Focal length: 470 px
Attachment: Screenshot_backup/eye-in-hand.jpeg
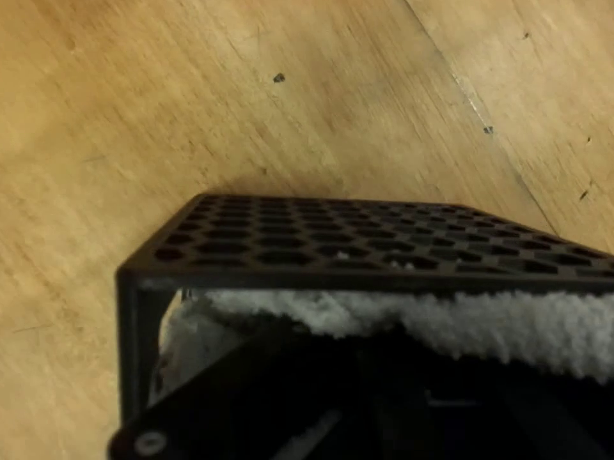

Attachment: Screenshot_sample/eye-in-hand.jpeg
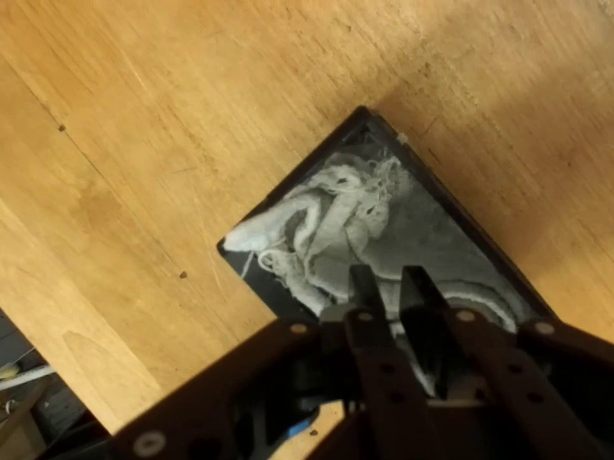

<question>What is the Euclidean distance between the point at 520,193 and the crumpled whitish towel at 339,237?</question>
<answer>5.9 in.</answer>
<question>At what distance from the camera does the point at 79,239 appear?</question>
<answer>13.9 in.</answer>
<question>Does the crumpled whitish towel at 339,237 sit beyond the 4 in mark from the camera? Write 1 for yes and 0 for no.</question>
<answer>1</answer>
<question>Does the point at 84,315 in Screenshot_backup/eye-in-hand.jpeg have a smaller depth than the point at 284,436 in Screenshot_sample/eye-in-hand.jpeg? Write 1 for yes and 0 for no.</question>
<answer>0</answer>
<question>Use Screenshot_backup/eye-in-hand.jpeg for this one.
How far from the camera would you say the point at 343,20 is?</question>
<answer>9.5 in.</answer>
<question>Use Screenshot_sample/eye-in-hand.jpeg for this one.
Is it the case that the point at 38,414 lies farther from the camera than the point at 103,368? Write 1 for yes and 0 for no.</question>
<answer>1</answer>
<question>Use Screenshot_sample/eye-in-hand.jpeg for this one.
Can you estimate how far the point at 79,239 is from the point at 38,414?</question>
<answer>59.9 in.</answer>
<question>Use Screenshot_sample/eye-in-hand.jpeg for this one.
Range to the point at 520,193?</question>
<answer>11.3 in.</answer>
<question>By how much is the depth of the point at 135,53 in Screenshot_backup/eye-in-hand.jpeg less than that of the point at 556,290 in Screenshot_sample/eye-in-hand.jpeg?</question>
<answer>2.6 in.</answer>
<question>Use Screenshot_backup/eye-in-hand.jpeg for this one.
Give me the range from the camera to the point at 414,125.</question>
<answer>9.8 in.</answer>
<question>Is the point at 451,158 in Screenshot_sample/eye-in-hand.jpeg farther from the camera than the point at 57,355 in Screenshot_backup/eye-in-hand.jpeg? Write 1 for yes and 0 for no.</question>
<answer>1</answer>
